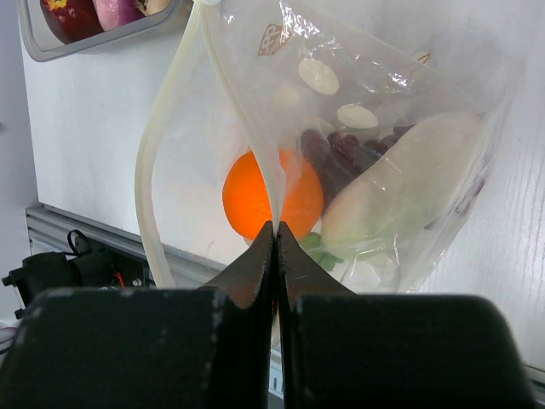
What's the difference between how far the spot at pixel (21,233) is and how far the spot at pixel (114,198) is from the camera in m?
About 0.179m
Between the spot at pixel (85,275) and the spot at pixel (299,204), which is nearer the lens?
The spot at pixel (299,204)
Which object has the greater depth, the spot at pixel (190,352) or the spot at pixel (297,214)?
The spot at pixel (297,214)
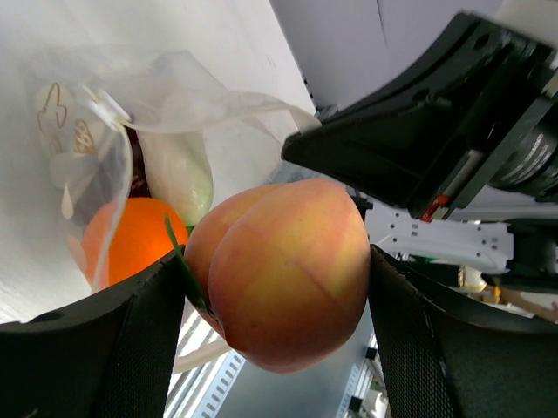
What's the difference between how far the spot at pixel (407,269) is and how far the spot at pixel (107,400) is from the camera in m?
About 0.039m
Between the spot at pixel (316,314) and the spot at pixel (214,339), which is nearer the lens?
The spot at pixel (316,314)
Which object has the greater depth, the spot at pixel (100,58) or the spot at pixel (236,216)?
The spot at pixel (100,58)
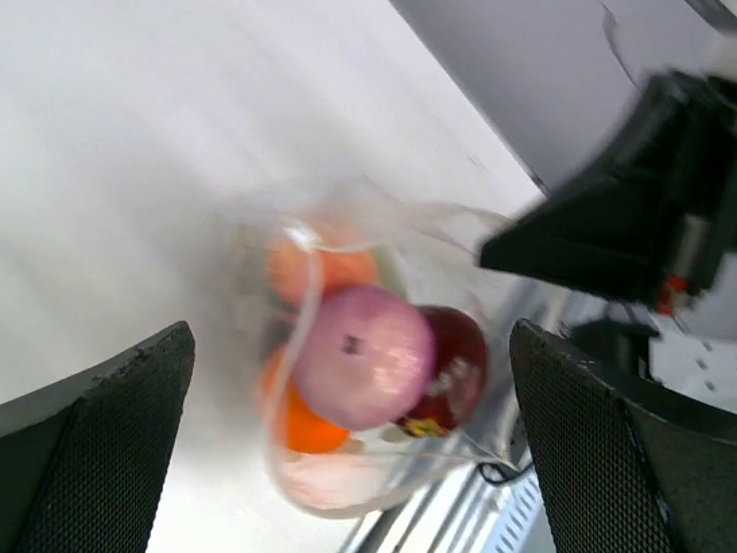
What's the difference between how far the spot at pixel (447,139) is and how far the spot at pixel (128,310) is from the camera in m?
About 0.248m
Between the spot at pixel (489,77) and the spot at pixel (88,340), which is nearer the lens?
The spot at pixel (88,340)
